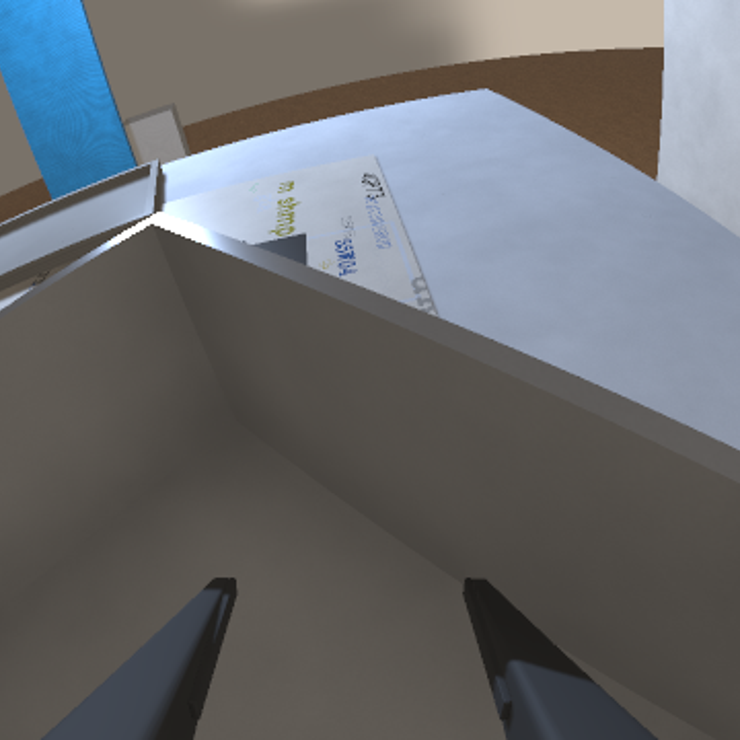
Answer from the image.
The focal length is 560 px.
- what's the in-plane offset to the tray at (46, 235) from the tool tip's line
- 236 mm left, 79 mm up
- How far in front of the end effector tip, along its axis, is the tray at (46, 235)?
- roughly 305 mm
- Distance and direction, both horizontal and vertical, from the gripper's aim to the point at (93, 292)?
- 66 mm left, 51 mm up
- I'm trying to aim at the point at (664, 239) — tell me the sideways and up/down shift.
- 151 mm right, 70 mm up
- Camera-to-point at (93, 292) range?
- roughly 132 mm
